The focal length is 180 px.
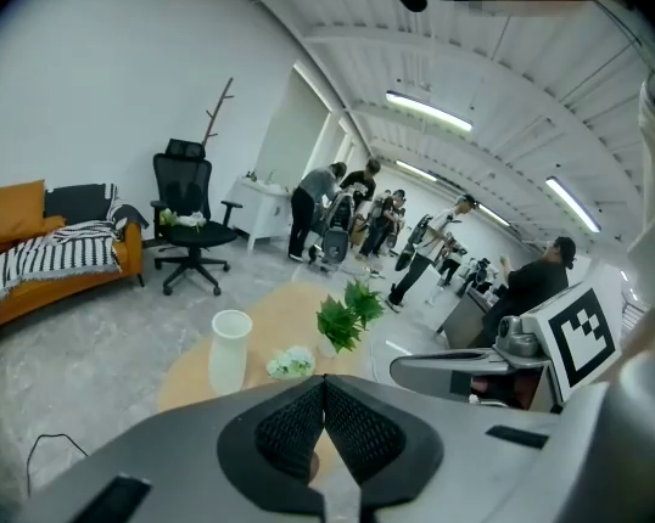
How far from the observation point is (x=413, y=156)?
4315 mm

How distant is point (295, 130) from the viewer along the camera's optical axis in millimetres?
2640

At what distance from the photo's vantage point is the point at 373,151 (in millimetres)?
4970

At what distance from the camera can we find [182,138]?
126.6 centimetres

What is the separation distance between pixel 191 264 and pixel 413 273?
7.726 feet

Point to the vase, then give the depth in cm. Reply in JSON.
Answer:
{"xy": [228, 348], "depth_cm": 30.7}

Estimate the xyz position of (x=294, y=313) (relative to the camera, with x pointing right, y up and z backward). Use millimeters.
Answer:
(-150, -231, -794)

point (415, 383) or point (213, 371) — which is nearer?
point (415, 383)

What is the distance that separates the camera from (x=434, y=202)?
460.8 centimetres

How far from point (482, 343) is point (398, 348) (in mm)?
825

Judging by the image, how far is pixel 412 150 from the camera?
4.165 meters

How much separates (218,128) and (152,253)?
1407mm

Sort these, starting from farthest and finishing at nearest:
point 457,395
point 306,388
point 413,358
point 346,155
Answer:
point 346,155 > point 413,358 > point 457,395 > point 306,388

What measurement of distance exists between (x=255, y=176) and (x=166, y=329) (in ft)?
6.603

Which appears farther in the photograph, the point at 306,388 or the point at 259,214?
the point at 259,214

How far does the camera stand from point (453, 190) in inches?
171.57

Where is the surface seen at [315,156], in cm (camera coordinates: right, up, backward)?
(-22.0, 211.3, -348.3)

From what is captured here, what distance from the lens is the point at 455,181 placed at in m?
4.145
